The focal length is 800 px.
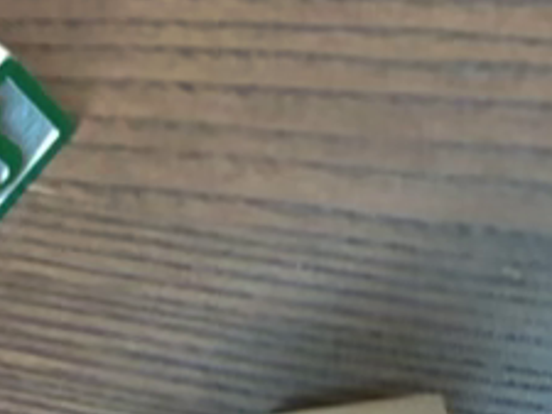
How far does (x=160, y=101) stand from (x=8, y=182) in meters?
0.034

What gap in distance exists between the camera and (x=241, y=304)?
145 millimetres

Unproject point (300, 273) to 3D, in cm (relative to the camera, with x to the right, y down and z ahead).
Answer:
(0.5, 1.2, 14.5)

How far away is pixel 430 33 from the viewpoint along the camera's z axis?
157mm

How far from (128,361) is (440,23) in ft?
0.291

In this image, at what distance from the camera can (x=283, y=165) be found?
15.3 centimetres

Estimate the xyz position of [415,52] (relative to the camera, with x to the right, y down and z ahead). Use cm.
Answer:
(2.8, -3.0, 15.6)

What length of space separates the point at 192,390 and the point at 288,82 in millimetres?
63

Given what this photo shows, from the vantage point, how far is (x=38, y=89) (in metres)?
0.145

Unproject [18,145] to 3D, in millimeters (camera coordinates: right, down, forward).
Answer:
(-48, -11, 150)

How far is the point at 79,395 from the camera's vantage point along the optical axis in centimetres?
14.4

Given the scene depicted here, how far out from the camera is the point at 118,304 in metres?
0.148

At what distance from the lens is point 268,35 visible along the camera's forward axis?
163 mm

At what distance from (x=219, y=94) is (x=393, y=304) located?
5.5 cm

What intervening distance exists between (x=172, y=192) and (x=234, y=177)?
0.012 m

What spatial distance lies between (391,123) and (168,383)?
0.064 meters

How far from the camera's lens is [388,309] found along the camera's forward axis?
14.0 cm

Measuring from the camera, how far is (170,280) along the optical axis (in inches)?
5.85
